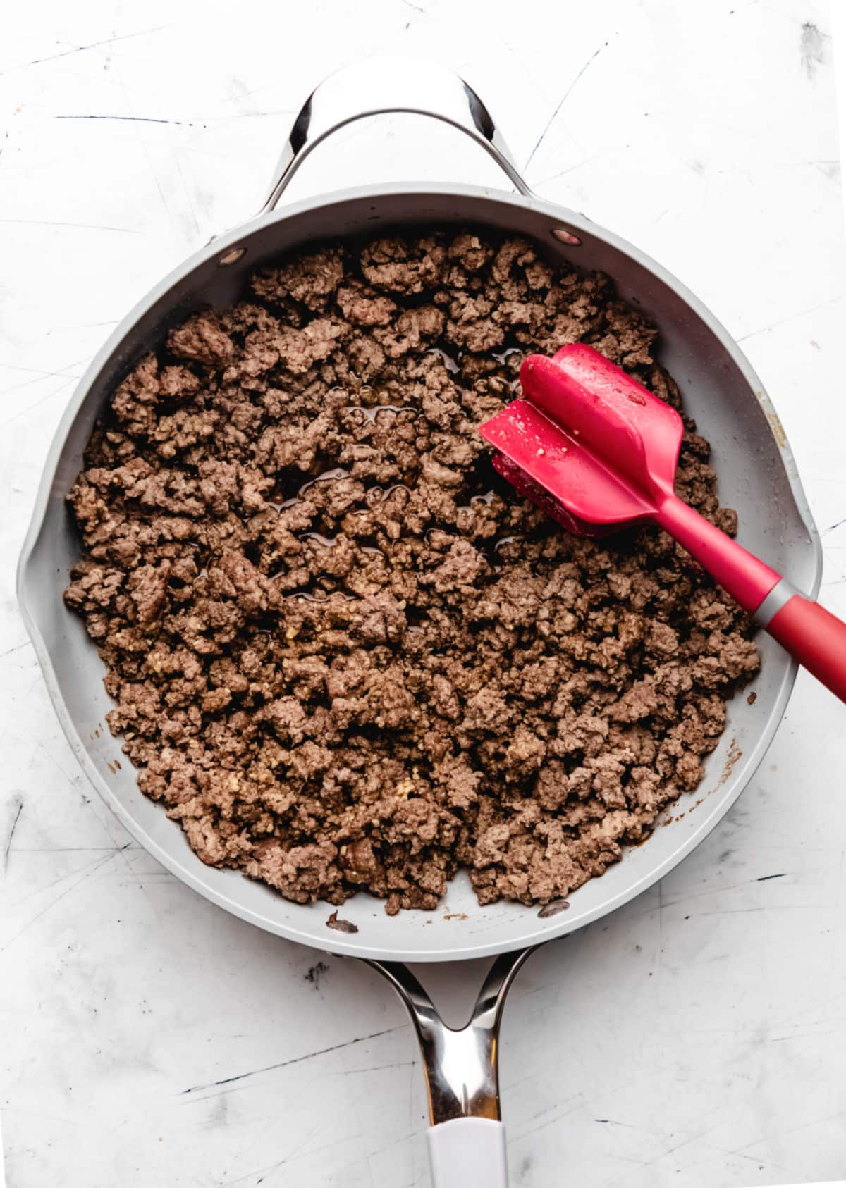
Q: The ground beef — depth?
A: 56.2 cm
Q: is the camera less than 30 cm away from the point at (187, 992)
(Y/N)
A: N
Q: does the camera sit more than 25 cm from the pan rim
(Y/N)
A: Y
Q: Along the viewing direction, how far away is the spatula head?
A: 55.4 cm
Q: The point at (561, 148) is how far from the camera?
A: 60.0 cm
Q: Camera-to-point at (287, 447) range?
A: 56.3 cm
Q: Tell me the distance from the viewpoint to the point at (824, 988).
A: 58.9 cm
